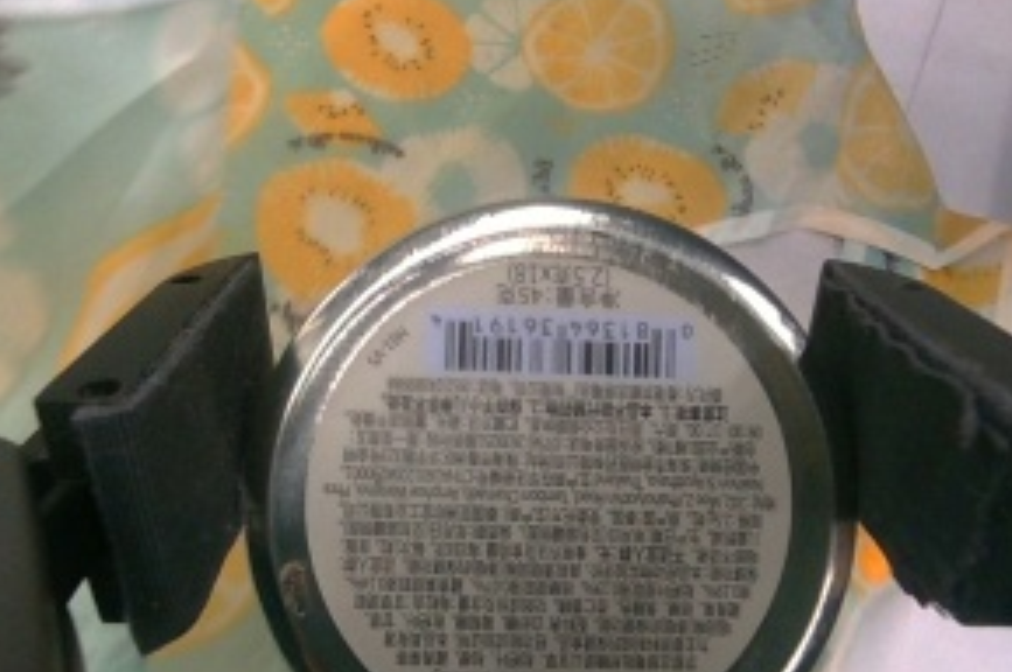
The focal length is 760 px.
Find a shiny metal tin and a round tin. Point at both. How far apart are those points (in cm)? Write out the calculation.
Shiny metal tin: at (614, 236), depth ≈ 8.4 cm
Round tin: at (551, 540), depth ≈ 7.9 cm
Gap across the image ≈ 3.3 cm
Depth gap = 8.4 - 7.9 = 0.5 cm
Straight-line distance = √(gap across the image² + depth gap²) = √(3.3² + 0.5²) = 3.3 cm
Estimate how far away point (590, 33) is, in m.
0.26
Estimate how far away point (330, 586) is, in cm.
7.8
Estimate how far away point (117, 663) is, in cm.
16.8
